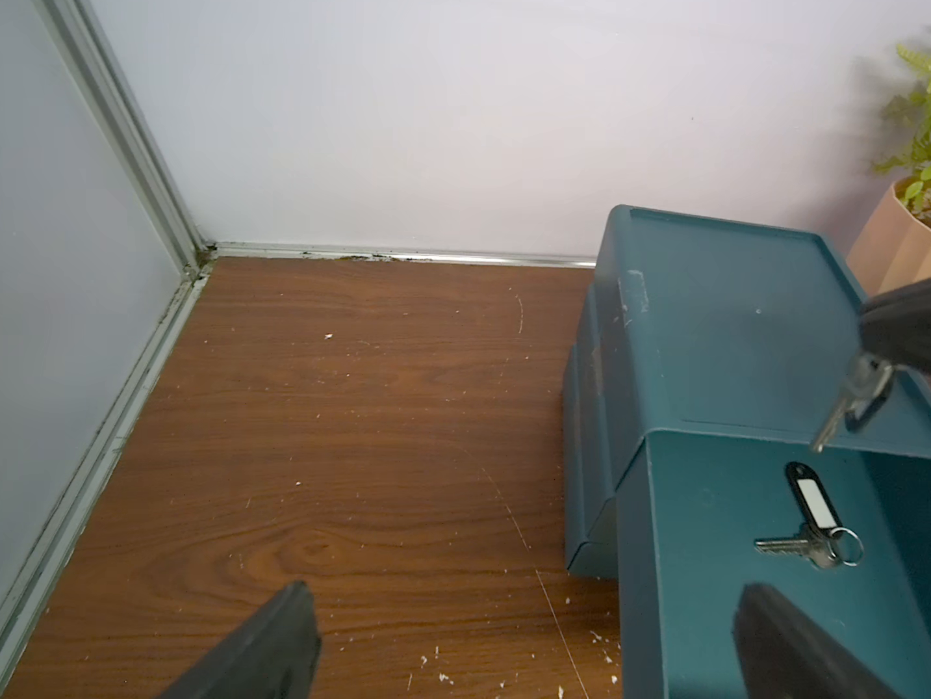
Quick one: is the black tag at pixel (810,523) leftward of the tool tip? Nope
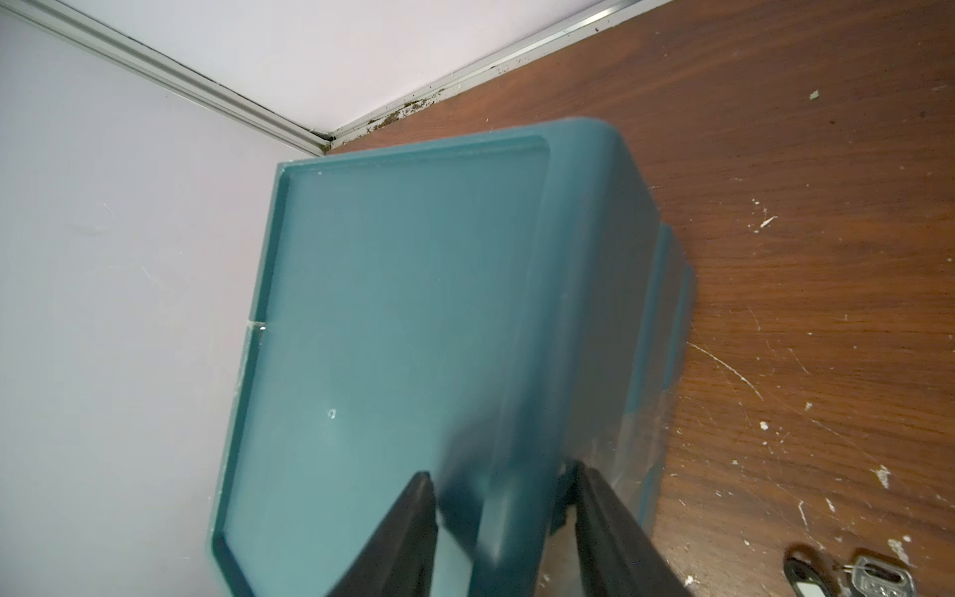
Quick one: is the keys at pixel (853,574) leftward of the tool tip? Nope
